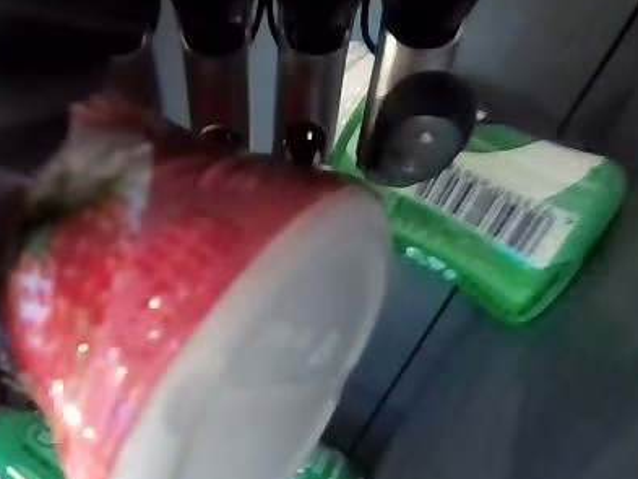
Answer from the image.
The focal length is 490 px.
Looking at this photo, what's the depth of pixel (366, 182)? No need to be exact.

I'd say 8 cm.

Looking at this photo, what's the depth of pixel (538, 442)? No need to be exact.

I'd say 14 cm.

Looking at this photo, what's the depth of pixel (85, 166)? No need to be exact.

I'd say 7 cm.

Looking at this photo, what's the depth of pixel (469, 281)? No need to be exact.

I'd say 19 cm.

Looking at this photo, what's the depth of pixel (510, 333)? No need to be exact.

I'd say 20 cm.

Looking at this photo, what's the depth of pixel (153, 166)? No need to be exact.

I'd say 7 cm.

